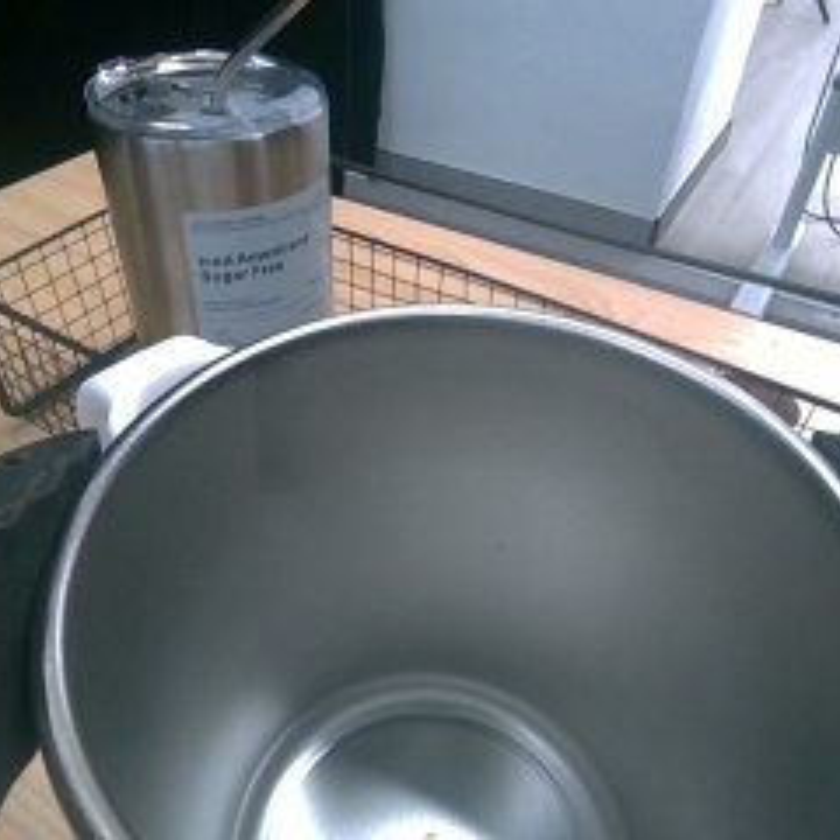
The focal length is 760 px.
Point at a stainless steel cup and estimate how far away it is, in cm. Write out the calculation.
Location: (211, 173)
Edges: (108, 201), (325, 197)
Span in pixels = sqrt((325 - 108)^2 + (201 - 197)^2) = 217 px
Physical span ≈ 7.9 cm
Distance = focal length * physical span / span in pixels = 760 * 7.9 / 217 = 27.7 cm
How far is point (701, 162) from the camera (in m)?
2.111
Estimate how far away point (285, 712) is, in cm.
11.0
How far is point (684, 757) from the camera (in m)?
0.095
